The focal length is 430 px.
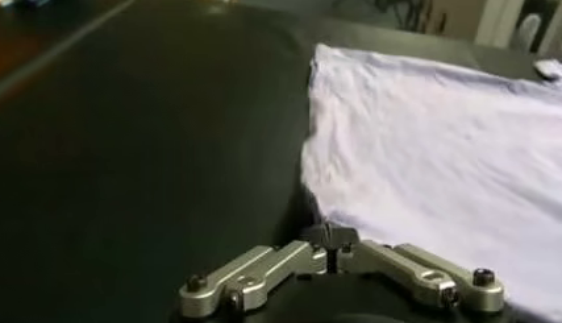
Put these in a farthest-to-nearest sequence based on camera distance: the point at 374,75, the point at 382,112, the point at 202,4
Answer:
1. the point at 202,4
2. the point at 374,75
3. the point at 382,112

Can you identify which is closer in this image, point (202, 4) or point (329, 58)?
point (329, 58)

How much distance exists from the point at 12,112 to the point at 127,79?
11.1 centimetres

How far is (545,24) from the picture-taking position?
216.3 centimetres

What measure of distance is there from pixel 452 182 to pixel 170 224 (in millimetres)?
233

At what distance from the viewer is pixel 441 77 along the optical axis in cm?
53.7

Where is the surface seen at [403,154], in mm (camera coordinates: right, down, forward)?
(114, -6, 396)

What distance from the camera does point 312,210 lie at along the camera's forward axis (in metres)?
0.33

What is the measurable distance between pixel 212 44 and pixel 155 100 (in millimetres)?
155

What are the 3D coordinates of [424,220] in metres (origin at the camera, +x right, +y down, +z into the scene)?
(0.109, 0.045, 0.324)

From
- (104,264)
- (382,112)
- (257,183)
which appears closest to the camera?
(104,264)

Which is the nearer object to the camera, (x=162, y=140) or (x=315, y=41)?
(x=162, y=140)

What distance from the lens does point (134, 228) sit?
0.987ft

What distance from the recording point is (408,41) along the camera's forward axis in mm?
637

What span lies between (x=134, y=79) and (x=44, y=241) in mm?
228

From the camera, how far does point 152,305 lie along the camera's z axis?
0.26m

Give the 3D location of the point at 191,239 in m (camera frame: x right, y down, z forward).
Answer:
(-0.059, 0.051, 0.298)

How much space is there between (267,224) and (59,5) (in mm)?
495

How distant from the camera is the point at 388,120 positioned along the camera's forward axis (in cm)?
44.2

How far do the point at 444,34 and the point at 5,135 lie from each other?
1.61 meters

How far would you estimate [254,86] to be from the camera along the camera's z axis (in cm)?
48.0

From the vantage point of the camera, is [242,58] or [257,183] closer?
[257,183]

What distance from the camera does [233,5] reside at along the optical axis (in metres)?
0.68
